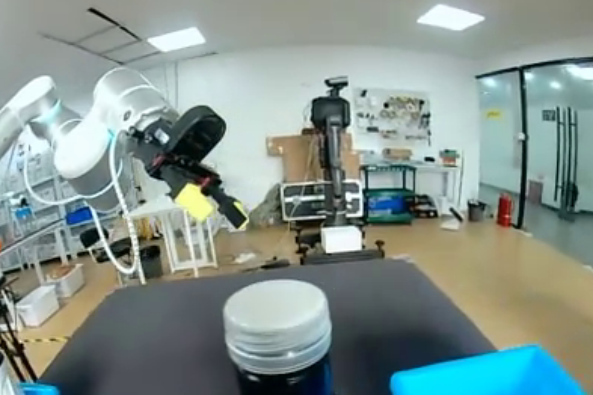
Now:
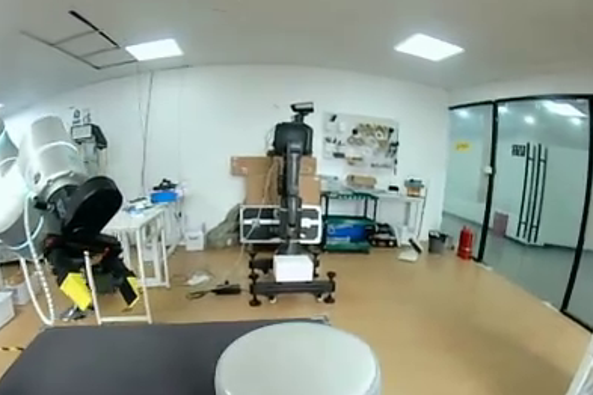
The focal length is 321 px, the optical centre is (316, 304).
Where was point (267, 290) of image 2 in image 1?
[318, 261]
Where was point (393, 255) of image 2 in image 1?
[434, 225]
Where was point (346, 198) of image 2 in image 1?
[384, 170]
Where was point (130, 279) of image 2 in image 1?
[236, 205]
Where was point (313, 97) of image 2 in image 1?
[345, 71]
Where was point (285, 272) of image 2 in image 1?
[334, 243]
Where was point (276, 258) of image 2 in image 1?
[324, 230]
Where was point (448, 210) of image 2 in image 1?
[484, 179]
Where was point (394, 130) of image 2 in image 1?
[425, 102]
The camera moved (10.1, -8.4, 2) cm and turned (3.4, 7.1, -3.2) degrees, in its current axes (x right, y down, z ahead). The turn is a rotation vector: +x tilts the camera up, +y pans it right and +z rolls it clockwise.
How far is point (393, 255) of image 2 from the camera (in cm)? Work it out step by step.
Same point in image 1: (434, 225)
Lens distortion: too large to triangulate
Depth by eye: about 393.7 cm
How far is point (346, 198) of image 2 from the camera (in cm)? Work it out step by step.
Same point in image 1: (384, 170)
Lens distortion: too large to triangulate
Depth by eye: about 413.5 cm
